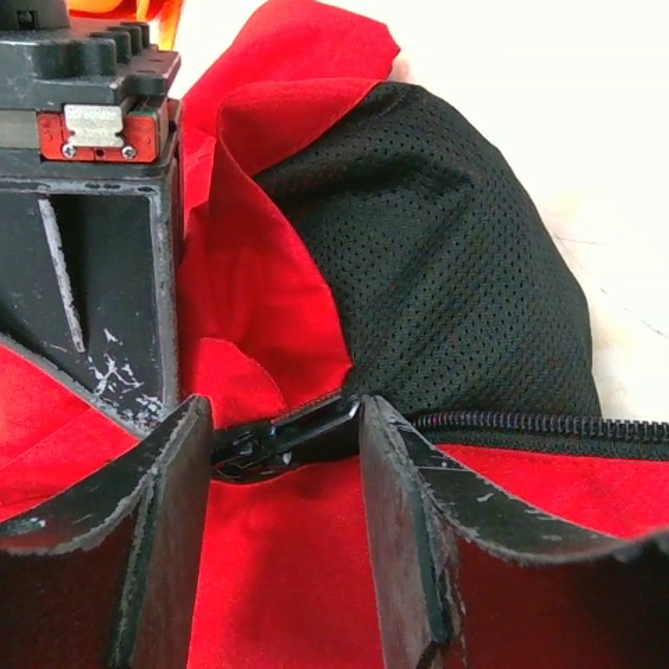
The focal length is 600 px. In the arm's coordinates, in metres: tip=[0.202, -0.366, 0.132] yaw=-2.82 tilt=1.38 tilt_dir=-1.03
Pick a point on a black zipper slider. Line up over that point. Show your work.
Black zipper slider: pixel (283, 435)
Where the gripper would land: (285, 412)
Error right in the image ≈ -0.001 m
Error up in the image ≈ -0.005 m
Image right, in the arm's axes = (cos(yaw), sin(yaw)) = (cos(-2.82), sin(-2.82)) = (-0.949, -0.316)
Image up, in the arm's axes = (-sin(yaw), cos(yaw)) = (0.316, -0.949)
Move = error right · image right + error up · image up = -0.001 · (-0.949, -0.316) + (-0.005) · (0.316, -0.949) = (-0.001, 0.005) m
New position = tip + move = (0.202, -0.366) + (-0.001, 0.005) = (0.201, -0.361) m
Length of the move = √((-0.001)² + 0.005²) = 0.005 m
Already lined up (within 0.02 m)? 0.005 < 0.02, so yes
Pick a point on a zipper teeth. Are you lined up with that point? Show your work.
Zipper teeth: pixel (633, 429)
Where the gripper would land: (285, 412)
Error right in the image ≈ 0.066 m
Error up in the image ≈ -0.011 m
Image right, in the arm's axes = (cos(yaw), sin(yaw)) = (cos(-2.82), sin(-2.82)) = (-0.949, -0.316)
Image up, in the arm's axes = (-sin(yaw), cos(yaw)) = (0.316, -0.949)
Move = error right · image right + error up · image up = 0.066 · (-0.949, -0.316) + (-0.011) · (0.316, -0.949) = (-0.066, -0.010) m
New position = tip + move = (0.202, -0.366) + (-0.066, -0.010) = (0.136, -0.376) m
Length of the move = √((-0.066)² + (-0.010)²) = 0.067 m
Lined up (within 0.02 m)? 0.067 ≥ 0.02, so no
